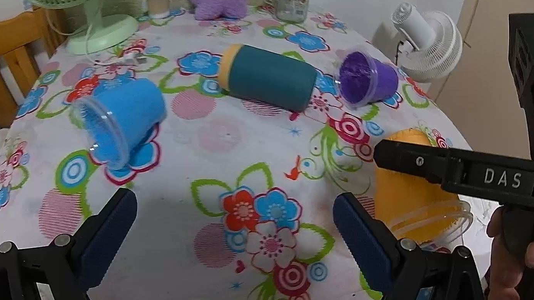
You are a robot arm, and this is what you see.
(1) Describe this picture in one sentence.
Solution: A robot gripper reaches over a table with a flowery cover, where several colorful containers lie on their sides and small fans stand near the far edges.
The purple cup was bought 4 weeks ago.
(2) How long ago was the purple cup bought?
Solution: The purple cup was bought 4 weeks ago.
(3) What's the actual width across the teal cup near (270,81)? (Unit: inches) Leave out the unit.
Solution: 2.3
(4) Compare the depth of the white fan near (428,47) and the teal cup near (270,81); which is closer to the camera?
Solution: teal cup
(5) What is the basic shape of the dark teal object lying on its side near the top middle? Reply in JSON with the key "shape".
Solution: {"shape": "cylinder"}
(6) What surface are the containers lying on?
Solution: A table with a floral tablecloth
